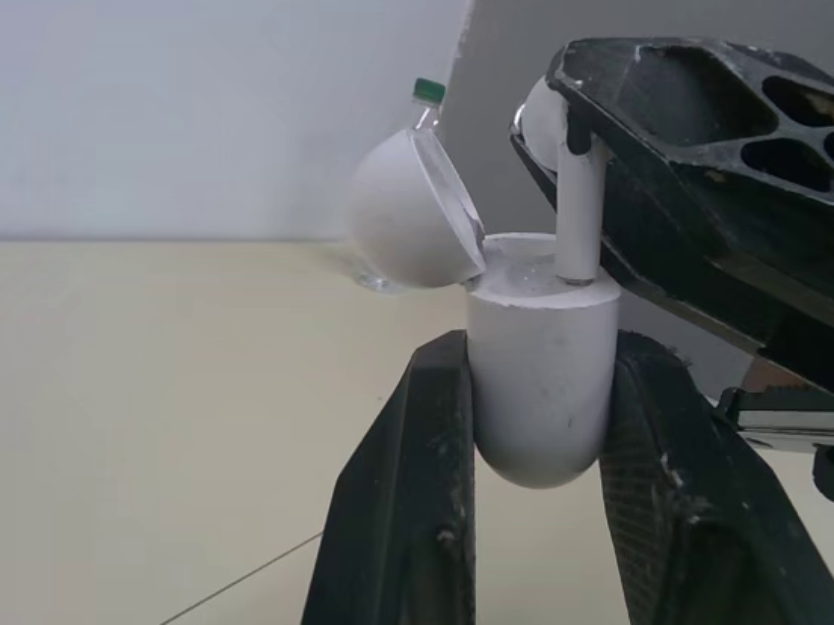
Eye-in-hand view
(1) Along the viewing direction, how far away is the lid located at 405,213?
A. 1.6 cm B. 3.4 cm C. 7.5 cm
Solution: C.
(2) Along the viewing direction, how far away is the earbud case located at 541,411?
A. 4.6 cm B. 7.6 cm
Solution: B.
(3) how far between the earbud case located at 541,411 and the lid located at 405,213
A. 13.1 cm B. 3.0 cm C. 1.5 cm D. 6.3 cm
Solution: B.
